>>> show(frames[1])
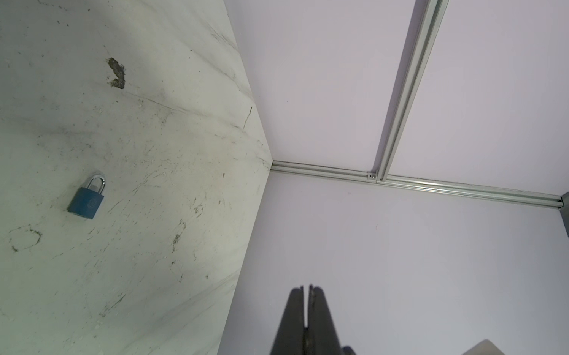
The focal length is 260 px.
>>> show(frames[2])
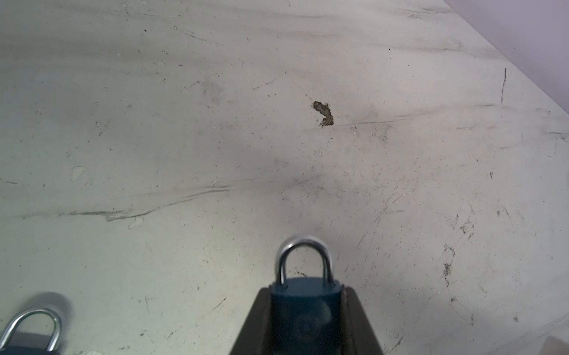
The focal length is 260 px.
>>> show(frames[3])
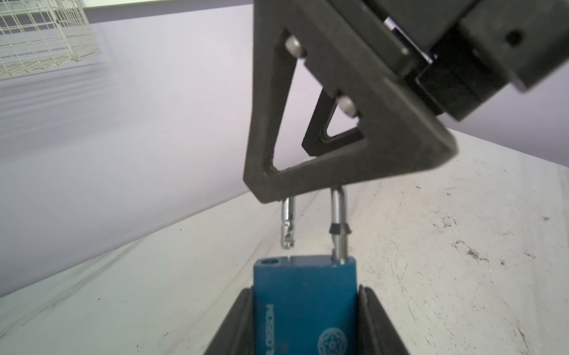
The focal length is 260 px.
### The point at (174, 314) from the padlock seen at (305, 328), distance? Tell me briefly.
My estimate is 37.2 cm.

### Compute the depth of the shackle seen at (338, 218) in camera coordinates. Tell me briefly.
The shackle seen at (338, 218) sits about 9.6 cm away.

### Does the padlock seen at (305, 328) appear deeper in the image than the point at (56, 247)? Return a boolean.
false

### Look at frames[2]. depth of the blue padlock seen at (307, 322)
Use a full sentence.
The camera is 7.9 cm from the blue padlock seen at (307, 322).

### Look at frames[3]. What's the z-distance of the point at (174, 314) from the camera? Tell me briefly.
Looks like 39.4 cm.

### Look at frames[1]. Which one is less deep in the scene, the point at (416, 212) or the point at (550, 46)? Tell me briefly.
That would be the point at (550, 46).

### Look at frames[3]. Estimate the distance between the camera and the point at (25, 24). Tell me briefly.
I'd estimate 36.7 cm.

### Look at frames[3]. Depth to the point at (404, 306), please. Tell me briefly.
Depth: 33.3 cm.

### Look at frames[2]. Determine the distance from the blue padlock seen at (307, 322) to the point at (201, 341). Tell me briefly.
Close to 19.2 cm.

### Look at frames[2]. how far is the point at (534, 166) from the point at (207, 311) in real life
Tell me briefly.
About 55.9 cm apart.

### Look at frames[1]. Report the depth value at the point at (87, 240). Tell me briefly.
Roughly 30.1 cm from the viewpoint.

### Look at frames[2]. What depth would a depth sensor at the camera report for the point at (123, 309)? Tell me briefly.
The depth is 21.7 cm.

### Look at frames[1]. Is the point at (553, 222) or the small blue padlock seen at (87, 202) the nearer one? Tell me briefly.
The small blue padlock seen at (87, 202) is nearer.

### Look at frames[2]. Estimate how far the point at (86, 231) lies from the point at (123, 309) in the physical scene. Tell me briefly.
Estimated: 6.3 cm.

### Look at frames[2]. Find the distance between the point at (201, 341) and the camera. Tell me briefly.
Roughly 23.2 cm.

